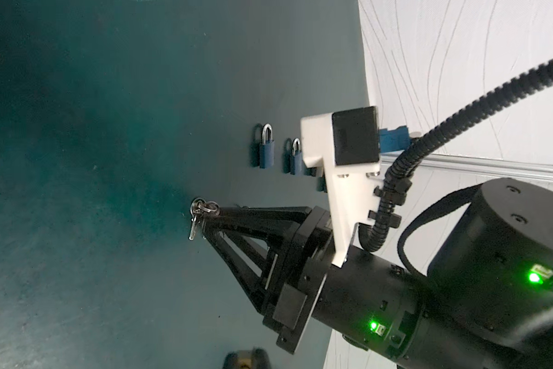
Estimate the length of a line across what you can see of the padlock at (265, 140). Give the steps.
Real size ≈ 4.4 cm
Endpoints: (265, 124), (266, 167)
Size in pixels = sqrt((266 - 265)^2 + (167 - 124)^2) = 43 px
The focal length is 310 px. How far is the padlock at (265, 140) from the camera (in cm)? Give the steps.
Distance = focal length * real size / size in pixels = 310 * 4.4 / 43 = 31.7 cm
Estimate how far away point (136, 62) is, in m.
0.185
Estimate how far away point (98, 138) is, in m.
0.172
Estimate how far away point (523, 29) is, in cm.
50.7
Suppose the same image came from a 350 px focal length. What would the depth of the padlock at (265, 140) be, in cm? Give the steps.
Distance = focal length * real size / size in pixels = 350 * 4.4 / 43 = 35.8 cm
